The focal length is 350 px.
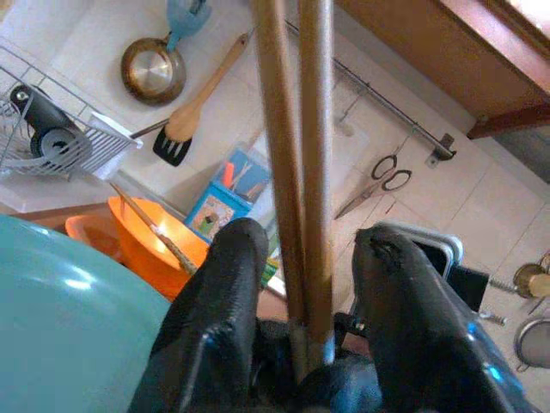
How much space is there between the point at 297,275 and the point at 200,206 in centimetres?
60.5

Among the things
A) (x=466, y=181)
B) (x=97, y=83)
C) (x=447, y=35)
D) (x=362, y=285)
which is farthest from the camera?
(x=466, y=181)

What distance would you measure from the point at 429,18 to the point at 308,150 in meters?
0.692

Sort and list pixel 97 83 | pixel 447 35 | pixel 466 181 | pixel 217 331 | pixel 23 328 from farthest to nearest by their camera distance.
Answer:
pixel 466 181
pixel 97 83
pixel 447 35
pixel 23 328
pixel 217 331

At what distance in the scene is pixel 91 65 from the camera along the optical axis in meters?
0.761

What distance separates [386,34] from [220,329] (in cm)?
85.3

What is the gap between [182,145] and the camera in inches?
30.40

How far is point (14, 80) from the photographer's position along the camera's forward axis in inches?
25.65

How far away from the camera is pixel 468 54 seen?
0.651 meters

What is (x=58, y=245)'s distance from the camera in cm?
27.4

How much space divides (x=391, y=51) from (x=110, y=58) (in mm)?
641

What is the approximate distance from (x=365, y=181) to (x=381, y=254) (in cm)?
79.5

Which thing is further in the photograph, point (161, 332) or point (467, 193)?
point (467, 193)

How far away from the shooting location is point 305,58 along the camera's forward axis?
0.254ft

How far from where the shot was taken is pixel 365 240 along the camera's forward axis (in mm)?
95

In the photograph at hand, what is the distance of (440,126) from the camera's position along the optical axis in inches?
33.63

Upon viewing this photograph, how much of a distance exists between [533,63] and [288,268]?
701 mm

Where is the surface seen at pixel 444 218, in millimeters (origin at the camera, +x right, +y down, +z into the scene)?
(427, 28, 888)

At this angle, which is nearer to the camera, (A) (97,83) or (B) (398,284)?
(B) (398,284)

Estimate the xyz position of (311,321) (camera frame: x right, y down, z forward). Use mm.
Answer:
(10, 33, 101)

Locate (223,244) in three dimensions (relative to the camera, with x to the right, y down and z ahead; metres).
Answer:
(-0.013, 0.009, 0.084)

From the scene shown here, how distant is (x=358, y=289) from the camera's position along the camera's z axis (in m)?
0.098

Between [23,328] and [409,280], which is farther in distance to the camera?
[23,328]
